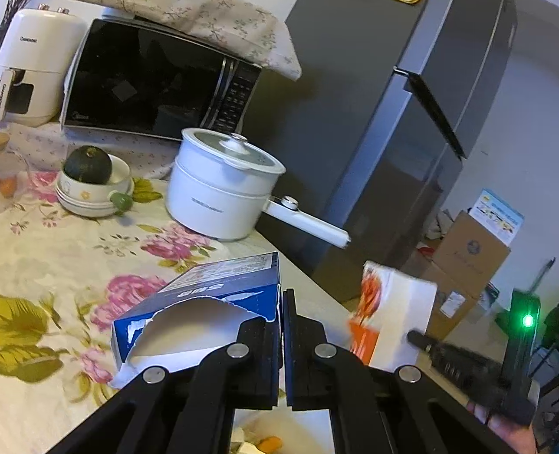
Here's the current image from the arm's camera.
> Pick the farther one: the point at x=97, y=334 or the point at x=452, y=212.
point at x=452, y=212
> Is the point at x=101, y=318 set back farther from the camera than the point at x=283, y=49?
No.
> If I'm looking through this camera, how far away is the point at x=174, y=90 in mm? Number only.
523
> Is it the case that the point at x=237, y=231 is closer to the camera than the point at x=70, y=189?
No.
> Next, the distance between the point at x=237, y=231 and the point at x=452, y=212. (in mm) Number only.
2597
> Measure how far the point at x=97, y=334 and the point at x=70, y=189 are from each other. (in mm) Number only.
271
